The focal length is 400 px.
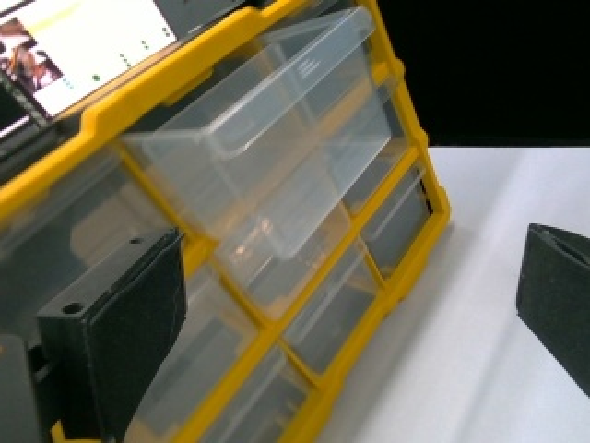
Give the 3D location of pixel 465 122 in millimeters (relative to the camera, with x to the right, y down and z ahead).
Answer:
(577, -334, 1327)

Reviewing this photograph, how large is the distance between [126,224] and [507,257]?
35.9cm

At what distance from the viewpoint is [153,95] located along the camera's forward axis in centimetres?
22.9

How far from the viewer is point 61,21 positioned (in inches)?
56.48

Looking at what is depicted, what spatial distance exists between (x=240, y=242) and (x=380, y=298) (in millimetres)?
229

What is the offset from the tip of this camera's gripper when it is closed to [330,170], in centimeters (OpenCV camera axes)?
(0.6, -3.5, 10.8)

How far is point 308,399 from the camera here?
14.13 inches

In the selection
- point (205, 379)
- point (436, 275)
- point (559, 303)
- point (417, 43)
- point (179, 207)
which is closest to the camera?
point (559, 303)

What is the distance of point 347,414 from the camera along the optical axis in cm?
35.9

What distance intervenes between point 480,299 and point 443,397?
0.343ft

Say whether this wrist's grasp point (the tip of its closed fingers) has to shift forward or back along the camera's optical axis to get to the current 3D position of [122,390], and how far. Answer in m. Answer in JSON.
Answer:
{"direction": "back", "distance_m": 0.042}

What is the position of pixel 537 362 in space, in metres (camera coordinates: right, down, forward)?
(0.197, 0.115, 0.315)

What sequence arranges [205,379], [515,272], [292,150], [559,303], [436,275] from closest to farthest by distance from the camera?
[559,303], [292,150], [205,379], [515,272], [436,275]

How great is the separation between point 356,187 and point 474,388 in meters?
0.20

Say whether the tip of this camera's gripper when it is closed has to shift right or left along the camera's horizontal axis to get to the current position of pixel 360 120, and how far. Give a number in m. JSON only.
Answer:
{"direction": "right", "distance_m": 0.025}

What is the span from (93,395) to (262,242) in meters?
0.14

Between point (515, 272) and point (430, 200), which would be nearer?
point (515, 272)

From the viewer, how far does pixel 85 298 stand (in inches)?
2.62

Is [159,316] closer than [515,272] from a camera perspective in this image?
Yes

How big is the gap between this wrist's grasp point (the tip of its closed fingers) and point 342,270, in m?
0.25

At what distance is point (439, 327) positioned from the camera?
380 mm

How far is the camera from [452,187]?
519 millimetres

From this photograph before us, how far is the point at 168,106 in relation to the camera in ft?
0.79

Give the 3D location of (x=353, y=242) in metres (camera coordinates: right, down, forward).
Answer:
(0.053, 0.019, 0.365)

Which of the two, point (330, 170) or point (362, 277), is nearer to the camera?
point (330, 170)

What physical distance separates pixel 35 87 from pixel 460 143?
1512 mm

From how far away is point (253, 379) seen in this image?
306mm
